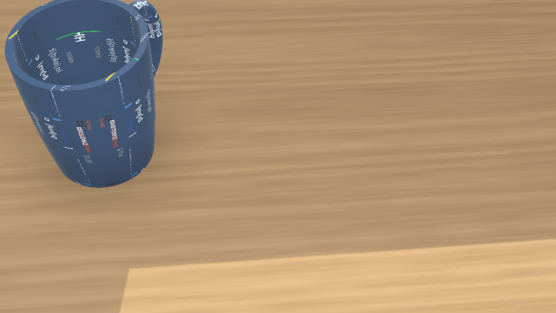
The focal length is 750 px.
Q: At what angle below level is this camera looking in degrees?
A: 51
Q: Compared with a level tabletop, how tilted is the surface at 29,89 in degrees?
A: 89
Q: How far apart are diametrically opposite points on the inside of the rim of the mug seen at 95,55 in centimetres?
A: 6.5
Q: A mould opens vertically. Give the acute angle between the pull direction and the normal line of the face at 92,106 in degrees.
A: 88
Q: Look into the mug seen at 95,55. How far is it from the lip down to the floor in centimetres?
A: 8.4
